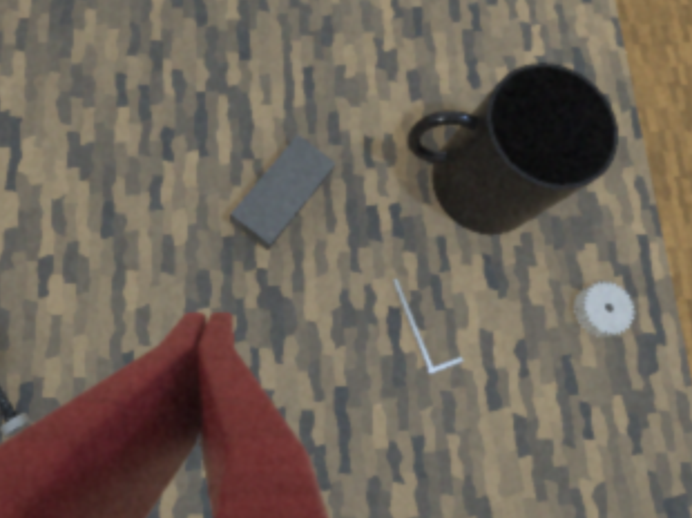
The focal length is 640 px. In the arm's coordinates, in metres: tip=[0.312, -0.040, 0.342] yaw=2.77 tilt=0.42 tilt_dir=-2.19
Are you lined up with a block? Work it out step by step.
Block: pixel (282, 193)
Where the gripper would land: (207, 397)
Offset right in the image ≈ 0.053 m
Offset up in the image ≈ 0.150 m
Image right, in the arm's axes = (cos(yaw), sin(yaw)) = (cos(2.77), sin(2.77)) = (-0.932, 0.363)
Image up, in the arm's axes = (-sin(yaw), cos(yaw)) = (-0.363, -0.932)
Move = offset right × image right + offset up × image up = 0.053 × (-0.932, 0.363) + 0.150 × (-0.363, -0.932) = (-0.104, -0.121) m
Goal = tip + move = (0.312, -0.040) + (-0.104, -0.121) = (0.208, -0.161) m
Length of the move = √((-0.104)² + (-0.121)²) = 0.160 m
Lined up (within 0.02 m)? 0.160 ≥ 0.02, so no
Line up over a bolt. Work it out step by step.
Bolt: pixel (1, 403)
Where the gripper would land: (207, 397)
Offset right in the image ≈ -0.137 m
Offset up in the image ≈ -0.004 m
Image right, in the arm's axes = (cos(yaw), sin(yaw)) = (cos(2.77), sin(2.77)) = (-0.932, 0.363)
Image up, in the arm's axes = (-sin(yaw), cos(yaw)) = (-0.363, -0.932)
Move = offset right × image right + offset up × image up = -0.137 × (-0.932, 0.363) + (-0.004) × (-0.363, -0.932) = (0.129, -0.046) m
Goal = tip + move = (0.312, -0.040) + (0.129, -0.046) = (0.441, -0.086) m
Length of the move = √(0.129² + (-0.046)²) = 0.137 m
Lined up before the move (within 0.02 m)? 0.137 ≥ 0.02, so no
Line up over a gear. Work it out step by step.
Gear: pixel (603, 309)
Where the gripper would land: (207, 397)
Offset right in the image ≈ 0.301 m
Offset up in the image ≈ 0.064 m
Image right, in the arm's axes = (cos(yaw), sin(yaw)) = (cos(2.77), sin(2.77)) = (-0.932, 0.363)
Image up, in the arm's axes = (-sin(yaw), cos(yaw)) = (-0.363, -0.932)
Move = offset right × image right + offset up × image up = 0.301 × (-0.932, 0.363) + 0.064 × (-0.363, -0.932) = (-0.304, 0.050) m
Goal = tip + move = (0.312, -0.040) + (-0.304, 0.050) = (0.008, 0.010) m
Length of the move = √((-0.304)² + 0.050²) = 0.308 m
Lined up before the move (within 0.02 m)? 0.308 ≥ 0.02, so no
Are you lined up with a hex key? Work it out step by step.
Hex key: pixel (418, 338)
Where the gripper would land: (207, 397)
Offset right in the image ≈ 0.157 m
Offset up in the image ≈ 0.042 m
Image right, in the arm's axes = (cos(yaw), sin(yaw)) = (cos(2.77), sin(2.77)) = (-0.932, 0.363)
Image up, in the arm's axes = (-sin(yaw), cos(yaw)) = (-0.363, -0.932)
Move = offset right × image right + offset up × image up = 0.157 × (-0.932, 0.363) + 0.042 × (-0.363, -0.932) = (-0.162, 0.018) m
Goal = tip + move = (0.312, -0.040) + (-0.162, 0.018) = (0.150, -0.022) m
Length of the move = √((-0.162)² + 0.018²) = 0.163 m
Lined up (within 0.02 m)? 0.163 ≥ 0.02, so no
